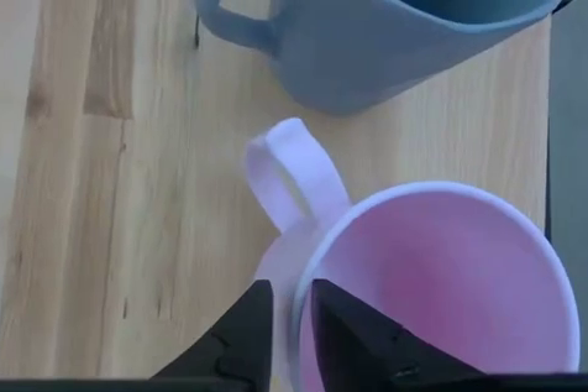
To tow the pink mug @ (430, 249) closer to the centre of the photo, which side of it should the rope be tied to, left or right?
left
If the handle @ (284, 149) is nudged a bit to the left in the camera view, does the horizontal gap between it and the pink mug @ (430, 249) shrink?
no
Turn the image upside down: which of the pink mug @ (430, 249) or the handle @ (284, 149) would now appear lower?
the handle
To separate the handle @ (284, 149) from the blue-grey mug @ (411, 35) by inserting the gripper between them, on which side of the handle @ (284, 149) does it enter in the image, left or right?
right
